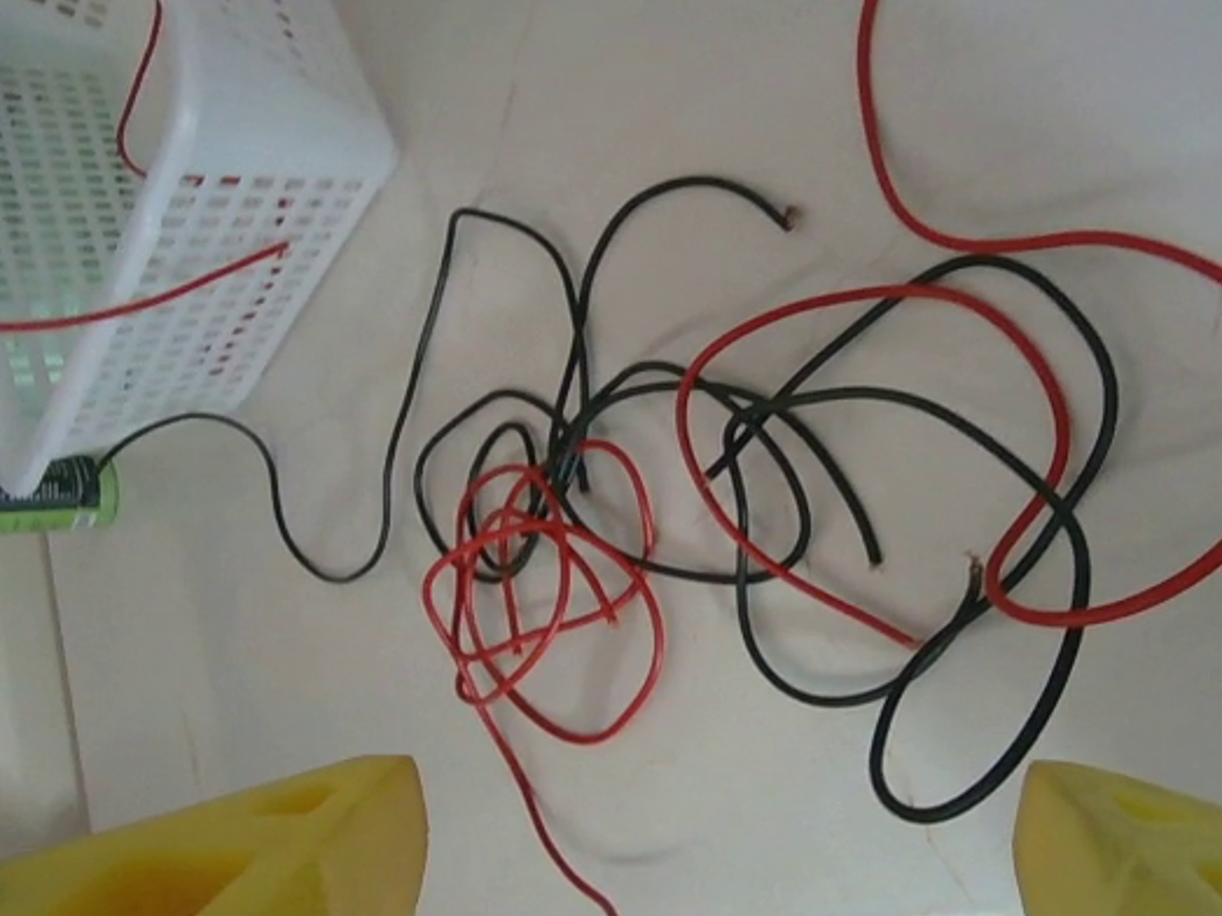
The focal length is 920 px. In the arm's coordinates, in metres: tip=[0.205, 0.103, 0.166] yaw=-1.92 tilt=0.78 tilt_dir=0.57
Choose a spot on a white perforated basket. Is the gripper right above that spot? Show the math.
White perforated basket: at (262, 146)
Where the gripper would land: (1112, 615)
Error right in the picture ~ -0.273 m
Error up in the picture ~ 0.145 m
Picture right, in the arm's axes = (cos(yaw), sin(yaw)) = (cos(-1.92), sin(-1.92)) = (-0.342, -0.940)
Picture up, in the arm's axes = (-sin(yaw), cos(yaw)) = (0.940, -0.342)
Move = error right * picture right + error up * picture up = -0.273 * (-0.342, -0.940) + 0.145 * (0.940, -0.342) = (0.230, 0.207) m
Target = tip + move = (0.205, 0.103) + (0.230, 0.207) = (0.435, 0.310) m
Distance to move = sqrt(0.230**2 + 0.207**2) = 0.309 m
Lined up (within 0.02 m)? 0.309 >= 0.02, so no
